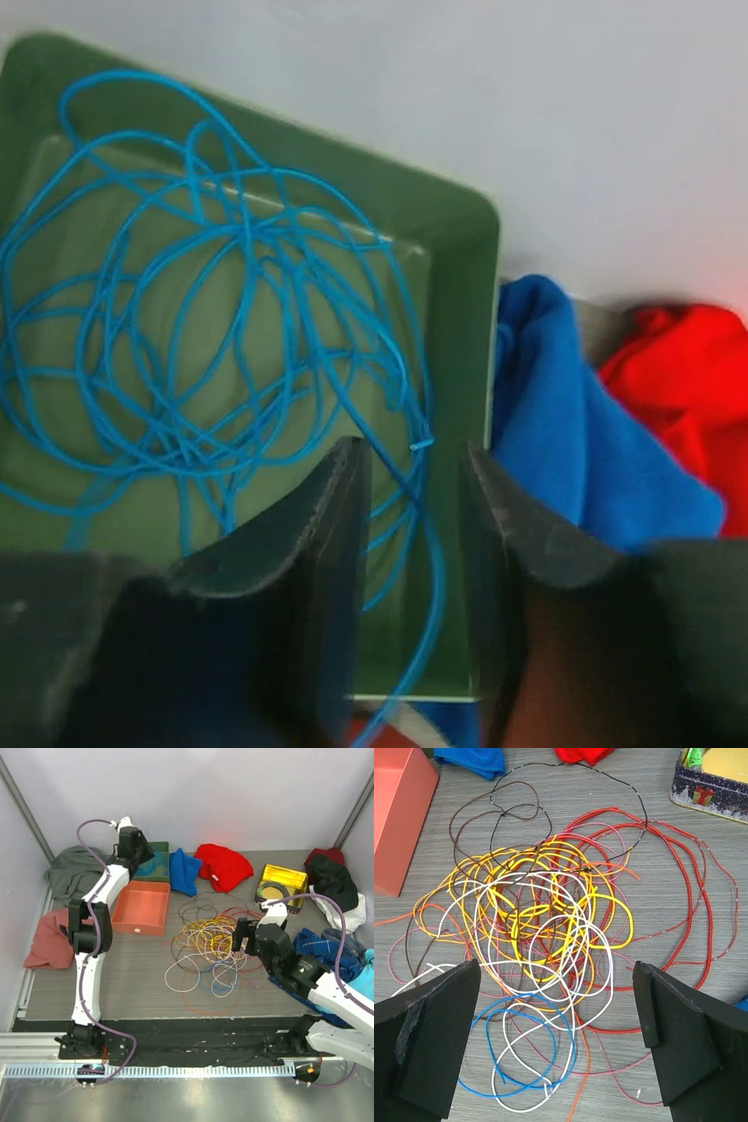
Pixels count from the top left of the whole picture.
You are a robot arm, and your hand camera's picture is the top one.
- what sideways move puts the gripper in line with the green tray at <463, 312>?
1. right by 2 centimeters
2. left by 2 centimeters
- 1
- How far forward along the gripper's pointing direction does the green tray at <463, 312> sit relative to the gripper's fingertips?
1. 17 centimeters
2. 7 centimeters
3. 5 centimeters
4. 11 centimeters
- 4
